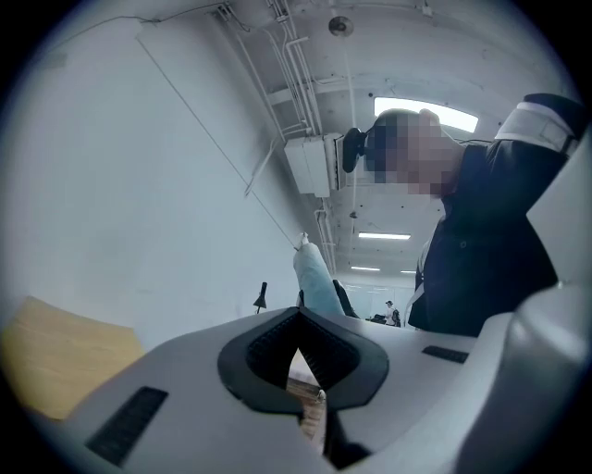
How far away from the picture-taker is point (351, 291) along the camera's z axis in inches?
257.93

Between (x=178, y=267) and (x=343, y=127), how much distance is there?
8.301 ft

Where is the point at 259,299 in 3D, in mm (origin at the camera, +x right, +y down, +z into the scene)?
(-352, 590, 1223)

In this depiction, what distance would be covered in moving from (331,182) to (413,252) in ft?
18.001

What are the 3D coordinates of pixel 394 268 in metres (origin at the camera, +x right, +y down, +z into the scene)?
(5.311, 1.759, 6.617)

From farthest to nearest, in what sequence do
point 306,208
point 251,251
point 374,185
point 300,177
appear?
point 306,208
point 374,185
point 300,177
point 251,251

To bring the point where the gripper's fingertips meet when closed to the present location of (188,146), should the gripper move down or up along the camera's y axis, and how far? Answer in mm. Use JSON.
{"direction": "up", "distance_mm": 690}

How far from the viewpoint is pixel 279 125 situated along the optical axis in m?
1.558

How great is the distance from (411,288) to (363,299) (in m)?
2.642

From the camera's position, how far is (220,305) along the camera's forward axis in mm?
1098

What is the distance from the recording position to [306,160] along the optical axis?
5.802 ft

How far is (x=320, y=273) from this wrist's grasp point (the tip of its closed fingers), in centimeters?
16.2

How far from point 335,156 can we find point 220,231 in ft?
5.408

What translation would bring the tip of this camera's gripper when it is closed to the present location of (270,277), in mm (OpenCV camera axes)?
(-389, 532, 1840)

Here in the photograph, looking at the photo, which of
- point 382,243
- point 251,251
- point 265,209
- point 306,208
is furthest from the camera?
point 382,243

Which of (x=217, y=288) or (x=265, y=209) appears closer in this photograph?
(x=217, y=288)

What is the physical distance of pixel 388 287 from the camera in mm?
6122

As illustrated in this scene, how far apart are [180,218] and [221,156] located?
64.0cm

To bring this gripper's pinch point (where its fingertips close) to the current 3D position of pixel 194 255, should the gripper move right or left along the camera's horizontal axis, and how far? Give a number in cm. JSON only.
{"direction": "left", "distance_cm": 76.2}

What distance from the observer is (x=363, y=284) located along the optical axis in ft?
21.598

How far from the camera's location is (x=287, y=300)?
2533mm

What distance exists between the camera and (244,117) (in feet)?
3.853

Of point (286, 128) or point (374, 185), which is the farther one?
point (374, 185)

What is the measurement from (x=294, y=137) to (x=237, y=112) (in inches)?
35.39

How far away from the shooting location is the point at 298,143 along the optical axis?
5.311 ft

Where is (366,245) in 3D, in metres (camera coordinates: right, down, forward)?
(2.961, 0.386, 5.563)

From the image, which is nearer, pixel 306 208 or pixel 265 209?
pixel 265 209
